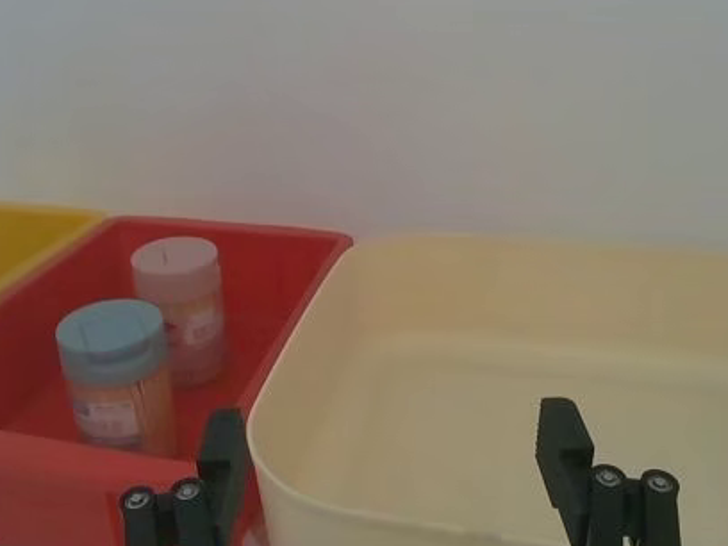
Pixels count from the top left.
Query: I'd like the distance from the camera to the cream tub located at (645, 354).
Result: Roughly 44.0 cm.
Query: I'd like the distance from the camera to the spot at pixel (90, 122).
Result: Roughly 53.6 cm.
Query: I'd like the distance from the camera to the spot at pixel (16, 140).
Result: Roughly 55.6 cm.
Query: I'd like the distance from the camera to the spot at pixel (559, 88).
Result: Roughly 44.5 cm.
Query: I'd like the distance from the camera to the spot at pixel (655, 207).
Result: Roughly 46.6 cm.
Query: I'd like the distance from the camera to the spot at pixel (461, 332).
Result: Roughly 45.5 cm.
